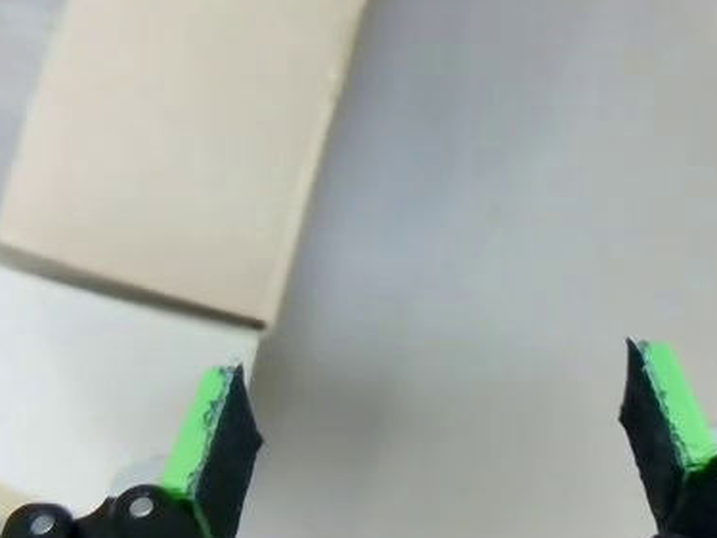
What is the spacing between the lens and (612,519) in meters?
0.436

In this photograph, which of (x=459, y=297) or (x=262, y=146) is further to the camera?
(x=459, y=297)

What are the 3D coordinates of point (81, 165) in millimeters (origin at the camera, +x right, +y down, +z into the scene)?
(-116, -41, 275)

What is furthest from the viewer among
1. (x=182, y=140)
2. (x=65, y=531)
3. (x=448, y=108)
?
(x=448, y=108)

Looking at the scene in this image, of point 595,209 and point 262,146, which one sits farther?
point 595,209

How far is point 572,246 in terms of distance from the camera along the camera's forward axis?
0.424 m

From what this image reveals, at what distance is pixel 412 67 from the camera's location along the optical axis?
405mm

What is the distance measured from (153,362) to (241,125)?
106mm

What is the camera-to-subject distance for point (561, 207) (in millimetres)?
422

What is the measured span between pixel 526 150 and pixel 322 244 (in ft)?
0.454

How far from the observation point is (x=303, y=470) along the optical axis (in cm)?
40.4

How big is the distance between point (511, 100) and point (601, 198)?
0.086m

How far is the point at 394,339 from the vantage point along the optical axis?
1.343 ft

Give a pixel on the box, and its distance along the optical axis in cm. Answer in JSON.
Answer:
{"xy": [48, 64], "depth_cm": 27.1}

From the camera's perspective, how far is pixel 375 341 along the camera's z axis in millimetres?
408

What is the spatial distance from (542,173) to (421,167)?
0.253ft

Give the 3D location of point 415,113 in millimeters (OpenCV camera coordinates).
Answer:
(34, -92, 406)

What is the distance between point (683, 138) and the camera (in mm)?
434
